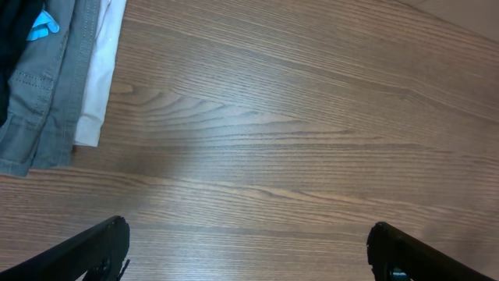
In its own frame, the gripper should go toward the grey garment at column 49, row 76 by 22.1 centimeters to the left and 1.4 centimeters up.
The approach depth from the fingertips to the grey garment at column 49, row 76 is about 20.7 centimeters.
